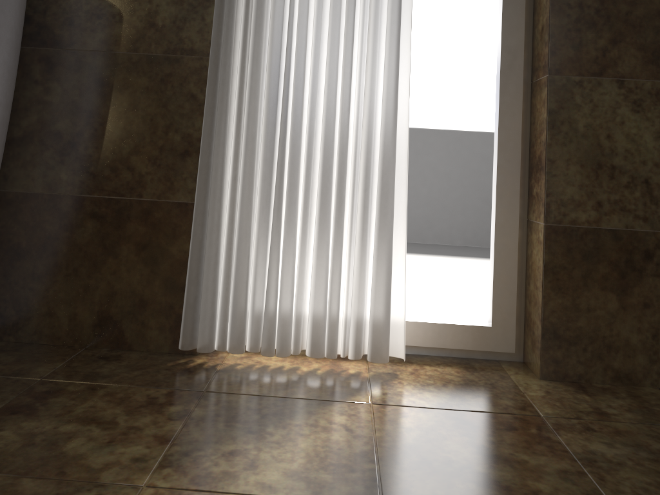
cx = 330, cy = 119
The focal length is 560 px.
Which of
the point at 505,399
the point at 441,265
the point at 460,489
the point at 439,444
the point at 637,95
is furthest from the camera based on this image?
the point at 441,265

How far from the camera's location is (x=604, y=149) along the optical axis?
1327mm

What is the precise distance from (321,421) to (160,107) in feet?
2.59

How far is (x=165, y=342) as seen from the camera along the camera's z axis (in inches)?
51.9

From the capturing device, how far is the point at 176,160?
1355mm

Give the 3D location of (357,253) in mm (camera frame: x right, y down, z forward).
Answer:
(63, 308, 1280)

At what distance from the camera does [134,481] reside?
790 millimetres

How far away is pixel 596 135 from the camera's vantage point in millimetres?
1331

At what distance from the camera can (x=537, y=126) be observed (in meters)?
1.40

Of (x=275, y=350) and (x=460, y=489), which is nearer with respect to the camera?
(x=460, y=489)

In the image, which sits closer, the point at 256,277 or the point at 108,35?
the point at 256,277

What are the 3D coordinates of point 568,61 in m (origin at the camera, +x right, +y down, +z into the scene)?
(0.58, -0.14, 1.35)

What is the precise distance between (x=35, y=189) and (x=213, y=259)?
0.49 meters

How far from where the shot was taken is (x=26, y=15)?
1.40m

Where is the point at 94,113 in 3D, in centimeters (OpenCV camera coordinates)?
(-58, -2, 137)

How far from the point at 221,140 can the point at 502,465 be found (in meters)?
0.84

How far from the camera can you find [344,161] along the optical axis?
51.2 inches

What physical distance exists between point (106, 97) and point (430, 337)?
1.00 meters

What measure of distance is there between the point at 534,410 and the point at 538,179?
0.52 meters

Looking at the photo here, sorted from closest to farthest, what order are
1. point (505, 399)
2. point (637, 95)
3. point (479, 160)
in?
point (505, 399) → point (637, 95) → point (479, 160)

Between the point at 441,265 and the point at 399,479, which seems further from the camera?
the point at 441,265

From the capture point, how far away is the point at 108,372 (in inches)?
46.3

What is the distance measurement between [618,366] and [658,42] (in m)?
0.77
